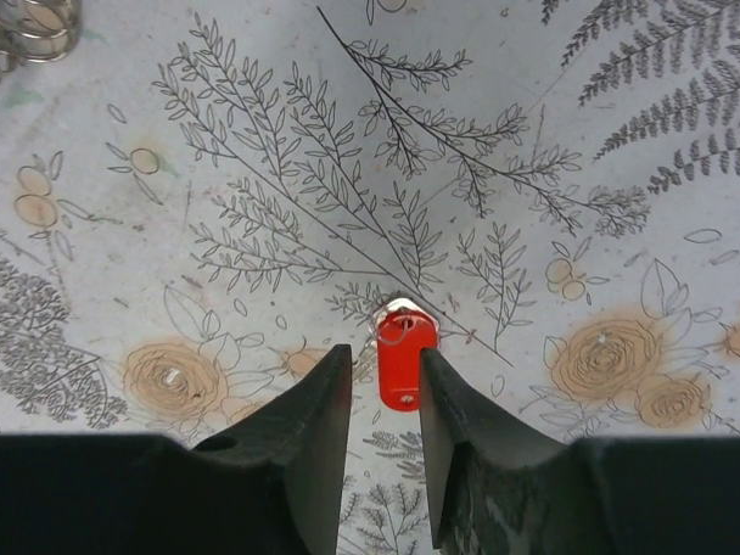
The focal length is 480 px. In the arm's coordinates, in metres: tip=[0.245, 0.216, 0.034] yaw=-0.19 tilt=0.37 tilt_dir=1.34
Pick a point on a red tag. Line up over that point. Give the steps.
Red tag: at (408, 331)
Going straight down, the gripper lands at: (383, 313)
Offset right in the picture ≈ 0.009 m
Offset up in the picture ≈ -0.006 m
Picture right, in the arm's axes = (cos(yaw), sin(yaw)) = (cos(-0.19), sin(-0.19)) = (0.982, -0.189)
Picture up, in the arm's axes = (-sin(yaw), cos(yaw)) = (0.189, 0.982)
Move = offset right * picture right + offset up * picture up = 0.009 * (0.982, -0.189) + (-0.006) * (0.189, 0.982) = (0.008, -0.008) m
New position = tip + move = (0.245, 0.216) + (0.008, -0.008) = (0.253, 0.208) m
Distance to move = sqrt(0.008^2 + (-0.008)^2) = 0.011 m
Lined up already (within 0.02 m)? 0.011 < 0.02, so yes
